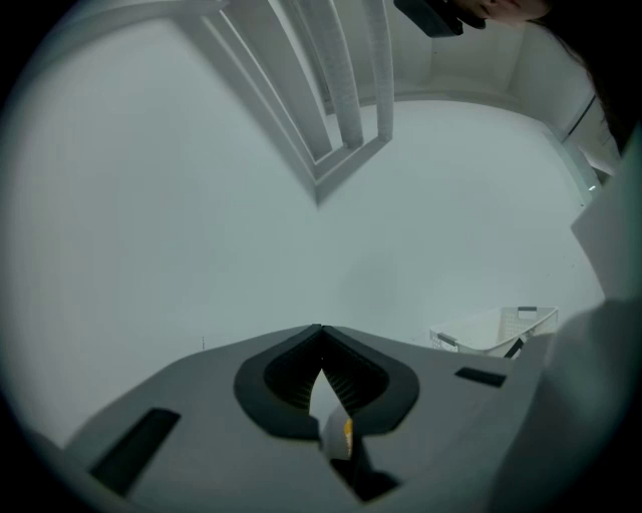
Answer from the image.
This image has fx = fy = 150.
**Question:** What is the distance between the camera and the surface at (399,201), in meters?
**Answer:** approx. 0.701 m

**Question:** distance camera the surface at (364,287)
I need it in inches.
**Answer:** approx. 26.4 in

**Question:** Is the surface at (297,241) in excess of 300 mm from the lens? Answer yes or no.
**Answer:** yes

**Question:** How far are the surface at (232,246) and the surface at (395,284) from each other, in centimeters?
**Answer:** approx. 63.9 cm

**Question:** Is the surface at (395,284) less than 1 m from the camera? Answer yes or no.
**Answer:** yes

